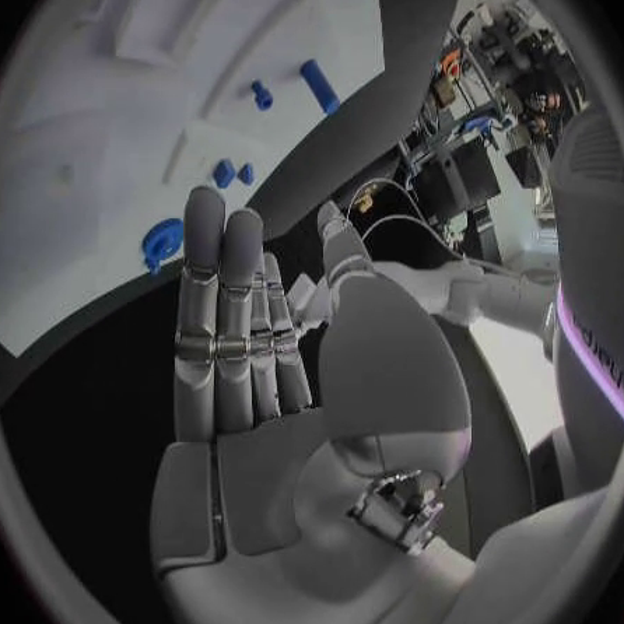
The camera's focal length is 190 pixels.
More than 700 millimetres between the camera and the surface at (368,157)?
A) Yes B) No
B
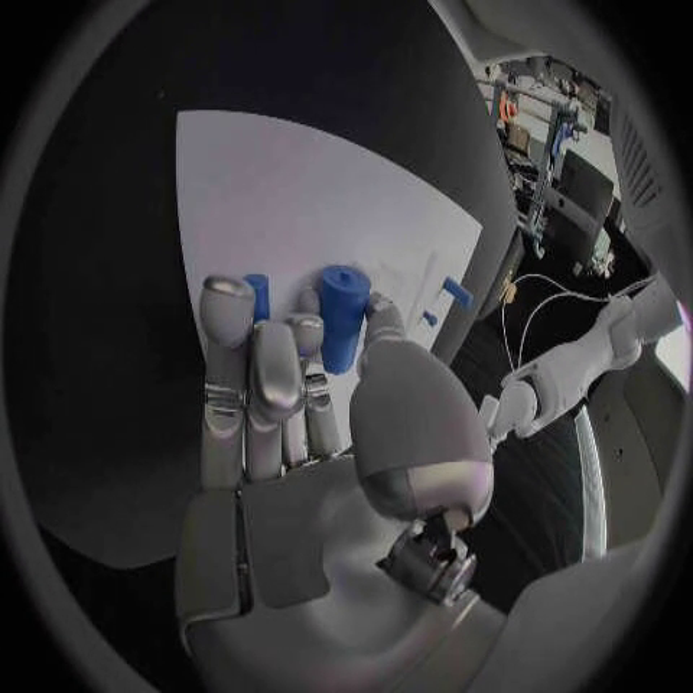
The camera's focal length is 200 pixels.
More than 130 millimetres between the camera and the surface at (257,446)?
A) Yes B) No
B
